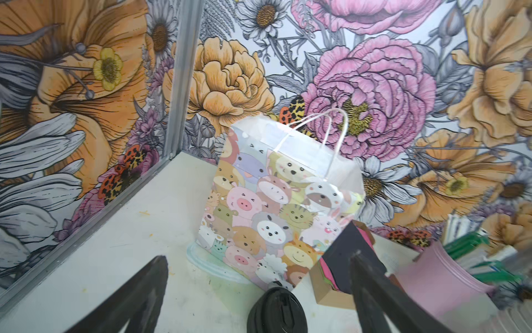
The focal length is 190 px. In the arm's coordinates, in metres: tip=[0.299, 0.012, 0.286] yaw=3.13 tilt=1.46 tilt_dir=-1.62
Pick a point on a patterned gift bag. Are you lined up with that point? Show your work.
Patterned gift bag: pixel (278, 214)
Where the gripper would land if lowered straight down: below the picture
Error right in the picture ~ 0.070 m
Error up in the picture ~ 0.149 m
Picture right, in the arm's axes = (cos(yaw), sin(yaw)) = (cos(3.13), sin(3.13)) = (-1.000, 0.012)
Picture up, in the arm's axes = (-sin(yaw), cos(yaw)) = (-0.012, -1.000)
Move = error right * picture right + error up * picture up = 0.070 * (-1.000, 0.012) + 0.149 * (-0.012, -1.000) = (-0.072, -0.148) m
New position = tip + move = (0.299, 0.012) + (-0.072, -0.148) = (0.227, -0.136) m
Distance to move = sqrt((-0.072)**2 + (-0.148)**2) = 0.165 m
Lined up (within 0.02 m)? 0.165 >= 0.02, so no
